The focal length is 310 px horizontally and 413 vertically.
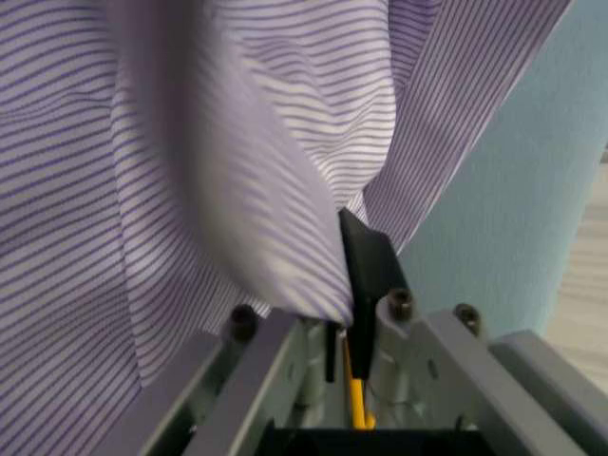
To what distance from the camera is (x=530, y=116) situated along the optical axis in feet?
1.23

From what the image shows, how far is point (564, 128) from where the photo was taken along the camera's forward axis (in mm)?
356

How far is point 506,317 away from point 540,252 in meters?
0.07

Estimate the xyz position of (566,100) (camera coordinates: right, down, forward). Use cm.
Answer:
(31.4, -11.5, 36.3)

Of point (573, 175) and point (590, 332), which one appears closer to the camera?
point (573, 175)

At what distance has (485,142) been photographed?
392mm

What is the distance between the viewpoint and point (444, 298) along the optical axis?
35.7 centimetres

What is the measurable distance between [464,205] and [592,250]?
0.60 m

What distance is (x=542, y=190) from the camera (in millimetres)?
346

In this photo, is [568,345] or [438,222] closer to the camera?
[438,222]

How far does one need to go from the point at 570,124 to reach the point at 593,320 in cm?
54.4

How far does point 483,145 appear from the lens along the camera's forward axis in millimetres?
392

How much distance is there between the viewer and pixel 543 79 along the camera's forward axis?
382mm

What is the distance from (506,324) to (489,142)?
0.571 ft

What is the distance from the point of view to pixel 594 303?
70.2 cm

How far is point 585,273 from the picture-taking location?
0.73 meters

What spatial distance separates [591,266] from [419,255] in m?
0.63

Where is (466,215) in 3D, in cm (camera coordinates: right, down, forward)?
(20.1, -1.3, 37.6)

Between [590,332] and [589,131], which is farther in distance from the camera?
[590,332]

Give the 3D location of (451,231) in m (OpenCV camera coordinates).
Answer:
(0.184, 0.002, 0.379)

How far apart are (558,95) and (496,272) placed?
0.18 meters
